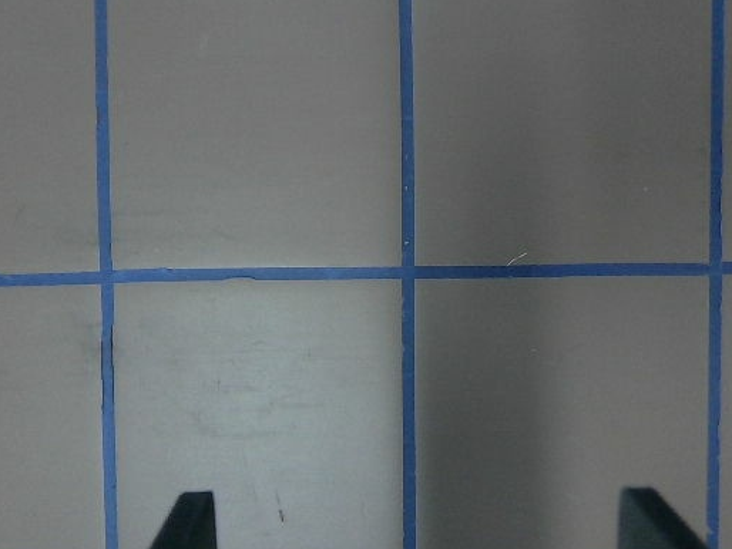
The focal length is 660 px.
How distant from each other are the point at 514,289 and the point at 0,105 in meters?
0.435

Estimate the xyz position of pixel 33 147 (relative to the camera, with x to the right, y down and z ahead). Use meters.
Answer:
(-0.265, -0.102, 0.523)

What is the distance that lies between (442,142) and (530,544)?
327mm

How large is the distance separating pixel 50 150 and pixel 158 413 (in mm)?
228

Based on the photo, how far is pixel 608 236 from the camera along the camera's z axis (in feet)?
1.699

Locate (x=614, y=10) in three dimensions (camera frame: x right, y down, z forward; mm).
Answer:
(194, -206, 510)

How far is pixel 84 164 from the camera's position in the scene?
1.715 ft

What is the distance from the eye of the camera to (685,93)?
0.512m

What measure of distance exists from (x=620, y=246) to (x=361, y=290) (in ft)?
0.678

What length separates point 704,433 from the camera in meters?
0.523

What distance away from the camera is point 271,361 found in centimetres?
52.7

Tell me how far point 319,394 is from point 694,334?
0.299 metres

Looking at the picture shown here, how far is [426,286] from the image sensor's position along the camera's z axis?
52.2 centimetres

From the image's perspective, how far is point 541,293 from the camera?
20.50 inches

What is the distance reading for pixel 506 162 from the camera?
51.7cm

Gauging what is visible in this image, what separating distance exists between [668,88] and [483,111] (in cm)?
14.5

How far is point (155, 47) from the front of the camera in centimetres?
51.8

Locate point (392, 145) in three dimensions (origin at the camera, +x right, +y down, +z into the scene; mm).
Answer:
(21, -102, 518)
